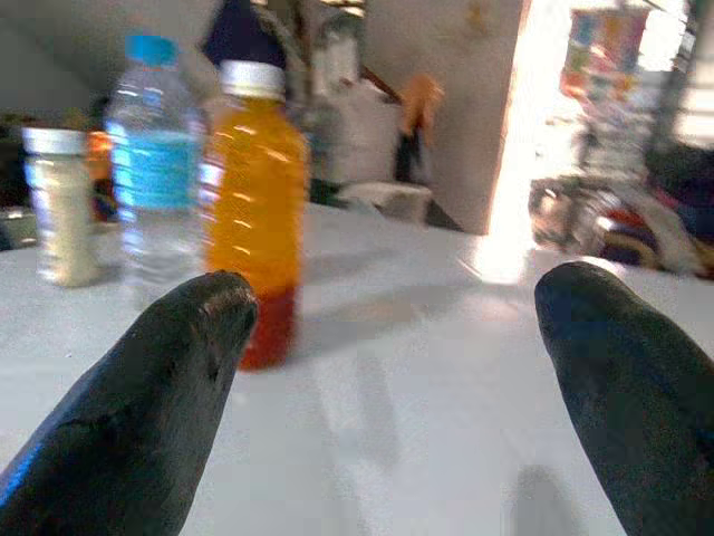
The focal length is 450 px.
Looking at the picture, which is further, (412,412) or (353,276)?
(353,276)

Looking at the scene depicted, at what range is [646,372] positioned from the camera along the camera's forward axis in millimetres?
66

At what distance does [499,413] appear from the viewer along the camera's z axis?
11.30 inches

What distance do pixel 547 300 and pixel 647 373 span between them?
0.105 ft

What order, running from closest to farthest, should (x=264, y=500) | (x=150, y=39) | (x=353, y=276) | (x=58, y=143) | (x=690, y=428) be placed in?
1. (x=690, y=428)
2. (x=264, y=500)
3. (x=150, y=39)
4. (x=58, y=143)
5. (x=353, y=276)

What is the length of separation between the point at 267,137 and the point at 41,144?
250 millimetres

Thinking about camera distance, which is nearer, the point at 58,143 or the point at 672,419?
the point at 672,419

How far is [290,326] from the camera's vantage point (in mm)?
305

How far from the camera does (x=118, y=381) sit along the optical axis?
6.1 centimetres

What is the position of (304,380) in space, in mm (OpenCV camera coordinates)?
(-37, 79, 305)

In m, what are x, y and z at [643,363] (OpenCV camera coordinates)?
(0.043, 0.015, 0.067)

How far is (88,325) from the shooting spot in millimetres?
353

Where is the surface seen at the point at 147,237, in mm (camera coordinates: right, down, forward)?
(-161, -20, 343)

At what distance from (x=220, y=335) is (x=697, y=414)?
0.075 meters

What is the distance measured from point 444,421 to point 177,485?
9.05 inches

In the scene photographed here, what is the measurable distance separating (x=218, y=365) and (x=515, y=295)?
0.462 metres

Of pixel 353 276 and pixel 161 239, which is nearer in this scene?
pixel 161 239

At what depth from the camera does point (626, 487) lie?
73 millimetres

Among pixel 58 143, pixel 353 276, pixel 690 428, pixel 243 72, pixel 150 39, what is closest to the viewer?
pixel 690 428

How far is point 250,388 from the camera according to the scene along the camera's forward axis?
0.958 feet

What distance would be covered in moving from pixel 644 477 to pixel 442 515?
0.538 ft

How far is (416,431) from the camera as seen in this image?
0.867ft

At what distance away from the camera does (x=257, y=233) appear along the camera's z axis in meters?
0.267
